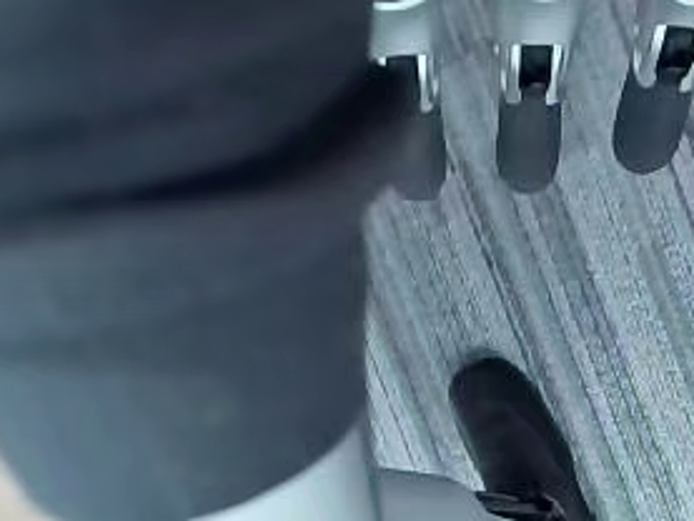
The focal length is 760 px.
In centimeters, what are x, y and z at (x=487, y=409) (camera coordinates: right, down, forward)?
(9.8, 10.5, 51.8)

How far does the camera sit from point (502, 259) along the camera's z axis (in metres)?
0.528

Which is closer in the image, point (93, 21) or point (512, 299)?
point (93, 21)

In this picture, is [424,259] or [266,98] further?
[424,259]

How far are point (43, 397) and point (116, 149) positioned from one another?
1.13 inches

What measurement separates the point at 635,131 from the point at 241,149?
0.146 metres

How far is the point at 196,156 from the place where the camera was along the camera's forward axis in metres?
0.048

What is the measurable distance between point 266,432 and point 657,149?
137 mm

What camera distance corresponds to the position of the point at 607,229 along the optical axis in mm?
492

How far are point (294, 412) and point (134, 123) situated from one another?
0.046 meters

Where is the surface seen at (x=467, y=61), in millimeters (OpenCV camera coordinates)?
(83, -135, 534)

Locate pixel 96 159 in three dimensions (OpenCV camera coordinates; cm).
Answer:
(-1.4, -0.5, 4.6)

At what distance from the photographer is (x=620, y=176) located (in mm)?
486

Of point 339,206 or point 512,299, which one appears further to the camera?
point 512,299

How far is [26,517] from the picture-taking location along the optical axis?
0.567 meters

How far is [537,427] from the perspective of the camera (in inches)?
19.92

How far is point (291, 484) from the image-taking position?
89mm

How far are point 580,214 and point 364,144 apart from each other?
472 mm

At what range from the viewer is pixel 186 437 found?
0.269ft

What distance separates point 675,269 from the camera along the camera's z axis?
0.471 meters

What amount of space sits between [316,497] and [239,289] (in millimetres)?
45
